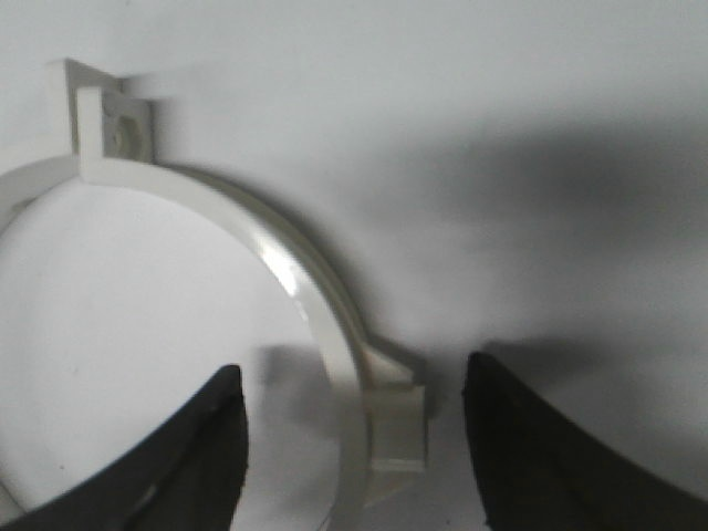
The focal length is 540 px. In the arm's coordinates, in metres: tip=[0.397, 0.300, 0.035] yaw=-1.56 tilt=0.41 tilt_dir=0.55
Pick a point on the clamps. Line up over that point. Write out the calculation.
Clamps: at (300, 278)
Going straight down, the gripper lands at: (364, 402)
Error right in the image ≈ -0.013 m
Error up in the image ≈ 0.027 m
Image right, in the arm's axes = (cos(yaw), sin(yaw)) = (cos(-1.56), sin(-1.56)) = (0.011, -1.000)
Image up, in the arm's axes = (-sin(yaw), cos(yaw)) = (1.000, 0.011)
Move = error right × image right + error up × image up = -0.013 × (0.011, -1.000) + 0.027 × (1.000, 0.011) = (0.027, 0.013) m
New position = tip + move = (0.397, 0.300) + (0.027, 0.013) = (0.424, 0.313) m
Distance to move = √(0.027² + 0.013²) = 0.030 m
Already lined up (within 0.02 m)? 0.030 ≥ 0.02, so no
